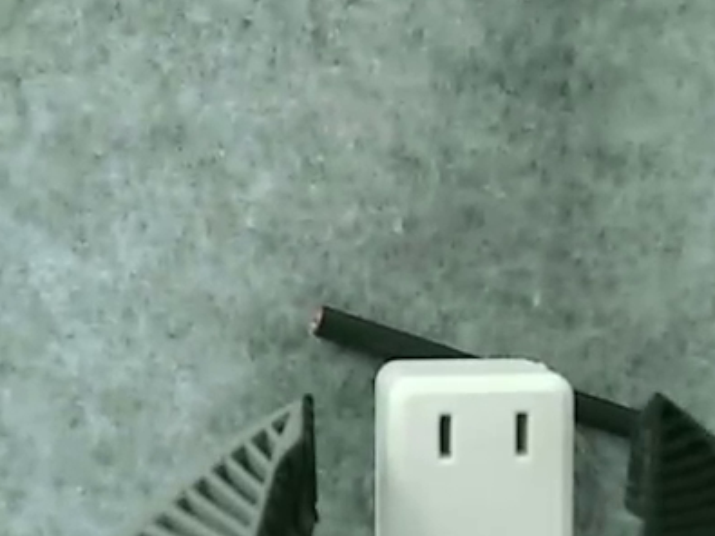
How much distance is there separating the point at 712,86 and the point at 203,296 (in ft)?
0.34

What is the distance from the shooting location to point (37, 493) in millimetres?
138

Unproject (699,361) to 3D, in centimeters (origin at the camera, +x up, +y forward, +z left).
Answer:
(-1.8, 15.2, -6.5)

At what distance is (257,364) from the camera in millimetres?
143

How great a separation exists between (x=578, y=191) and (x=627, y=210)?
0.01 meters

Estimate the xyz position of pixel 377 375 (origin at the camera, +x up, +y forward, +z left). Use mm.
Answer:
(-19, 145, -4)

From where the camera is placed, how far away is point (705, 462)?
0.338 feet

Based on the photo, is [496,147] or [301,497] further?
[496,147]

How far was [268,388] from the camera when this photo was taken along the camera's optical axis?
0.14 meters

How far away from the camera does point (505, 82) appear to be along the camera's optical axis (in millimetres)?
151

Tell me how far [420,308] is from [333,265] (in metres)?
0.02

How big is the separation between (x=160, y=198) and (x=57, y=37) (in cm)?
3.2

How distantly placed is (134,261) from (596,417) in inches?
3.40

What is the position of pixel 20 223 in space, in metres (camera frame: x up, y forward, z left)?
(0.007, 0.140, 0.056)

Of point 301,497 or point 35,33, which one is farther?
point 35,33

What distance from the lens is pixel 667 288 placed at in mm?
152

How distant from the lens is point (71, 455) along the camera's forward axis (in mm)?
139

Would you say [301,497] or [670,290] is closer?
[301,497]

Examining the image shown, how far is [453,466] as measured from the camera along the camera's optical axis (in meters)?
0.12

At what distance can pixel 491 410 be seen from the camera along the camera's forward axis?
0.411 ft

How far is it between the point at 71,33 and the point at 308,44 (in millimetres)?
40
